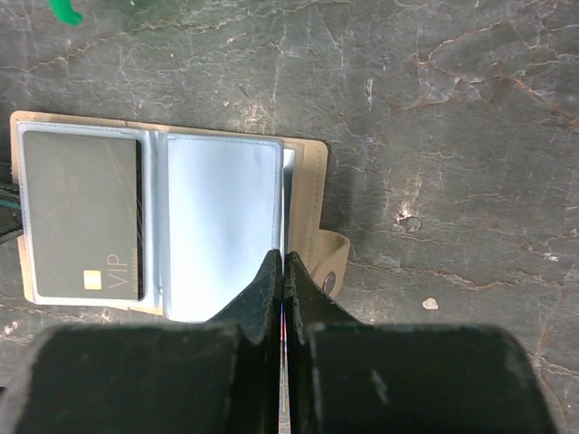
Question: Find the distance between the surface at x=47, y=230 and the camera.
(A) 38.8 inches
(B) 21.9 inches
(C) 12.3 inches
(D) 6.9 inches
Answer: (D) 6.9 inches

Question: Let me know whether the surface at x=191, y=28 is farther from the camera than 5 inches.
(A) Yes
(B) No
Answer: (A) Yes

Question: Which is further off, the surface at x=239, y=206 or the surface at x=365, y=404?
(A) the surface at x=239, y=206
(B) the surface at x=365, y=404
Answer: (A) the surface at x=239, y=206

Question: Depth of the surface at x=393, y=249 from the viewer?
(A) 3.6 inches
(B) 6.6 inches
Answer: (B) 6.6 inches

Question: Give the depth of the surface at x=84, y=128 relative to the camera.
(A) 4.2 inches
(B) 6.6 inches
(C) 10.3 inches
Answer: (B) 6.6 inches

